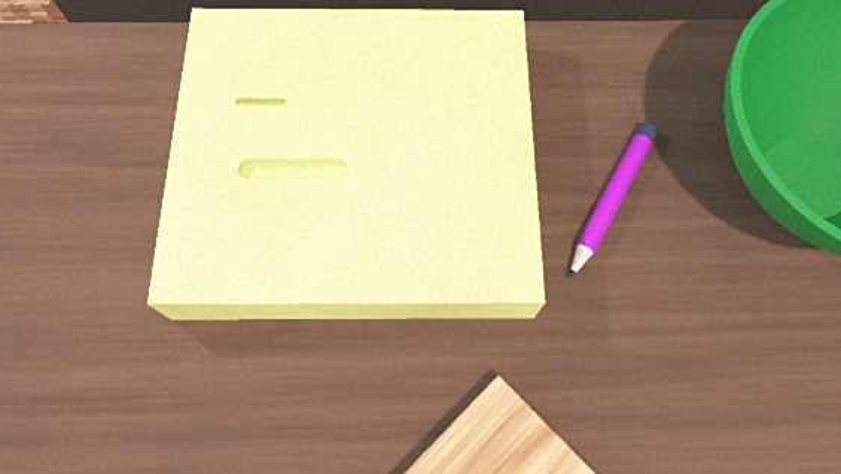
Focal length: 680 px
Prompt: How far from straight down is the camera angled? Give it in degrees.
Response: 19°

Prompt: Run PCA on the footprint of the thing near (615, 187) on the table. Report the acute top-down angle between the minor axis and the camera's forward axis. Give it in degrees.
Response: 59°

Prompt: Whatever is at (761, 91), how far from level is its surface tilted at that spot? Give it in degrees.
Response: 54°

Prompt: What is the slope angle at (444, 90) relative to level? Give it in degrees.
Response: 0°

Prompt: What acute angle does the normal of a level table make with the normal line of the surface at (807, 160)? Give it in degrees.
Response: 0°

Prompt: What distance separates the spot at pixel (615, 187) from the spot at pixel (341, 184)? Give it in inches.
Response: 5 in

